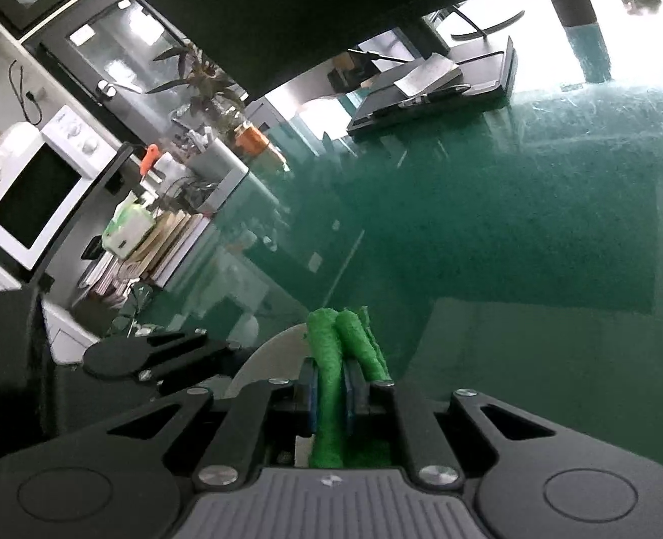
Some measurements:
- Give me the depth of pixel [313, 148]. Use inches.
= 22.0
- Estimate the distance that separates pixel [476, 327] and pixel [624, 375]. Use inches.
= 3.7
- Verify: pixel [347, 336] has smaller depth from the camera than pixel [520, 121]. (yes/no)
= yes
